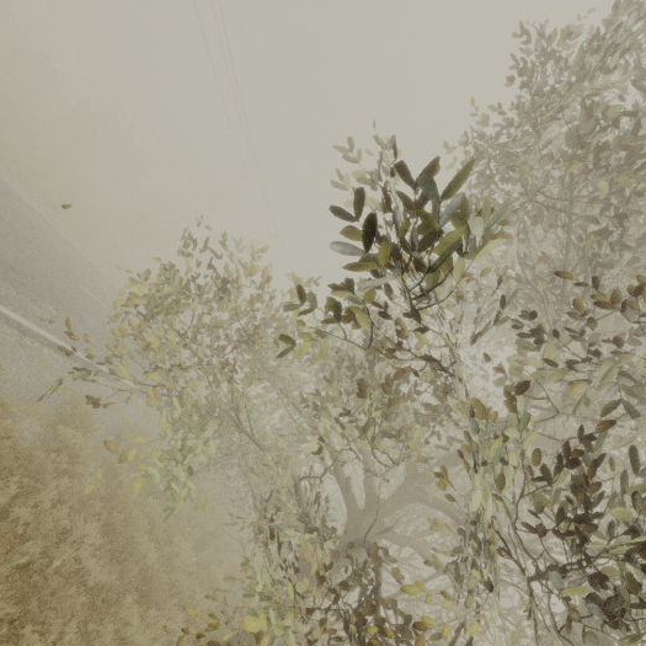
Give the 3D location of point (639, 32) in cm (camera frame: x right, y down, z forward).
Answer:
(251, -228, 317)

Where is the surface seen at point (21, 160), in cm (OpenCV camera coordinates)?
(-1145, -612, 1592)

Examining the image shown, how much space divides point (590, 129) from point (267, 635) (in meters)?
5.33

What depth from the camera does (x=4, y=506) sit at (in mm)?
5278

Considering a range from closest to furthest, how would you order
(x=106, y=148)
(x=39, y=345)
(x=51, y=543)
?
(x=51, y=543) < (x=39, y=345) < (x=106, y=148)

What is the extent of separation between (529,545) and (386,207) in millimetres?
6729

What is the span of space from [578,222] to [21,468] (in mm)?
7720

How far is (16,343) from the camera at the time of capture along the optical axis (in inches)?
312

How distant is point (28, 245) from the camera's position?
11.0 metres

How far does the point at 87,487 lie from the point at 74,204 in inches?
837

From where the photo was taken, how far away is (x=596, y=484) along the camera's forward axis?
2195 millimetres

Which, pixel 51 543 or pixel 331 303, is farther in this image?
pixel 51 543

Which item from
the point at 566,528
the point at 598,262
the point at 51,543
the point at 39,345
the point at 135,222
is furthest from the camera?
the point at 135,222

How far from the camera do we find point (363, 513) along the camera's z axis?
7.65m

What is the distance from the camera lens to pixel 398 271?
5.76ft

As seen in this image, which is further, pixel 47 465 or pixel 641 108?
pixel 47 465

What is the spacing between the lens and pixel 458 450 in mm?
2925

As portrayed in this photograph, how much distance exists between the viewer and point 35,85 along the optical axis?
1276 inches

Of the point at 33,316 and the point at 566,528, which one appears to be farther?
the point at 33,316

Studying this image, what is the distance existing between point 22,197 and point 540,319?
51.6ft

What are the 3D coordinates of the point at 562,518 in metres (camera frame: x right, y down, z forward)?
(1.54, 1.26, 2.39)
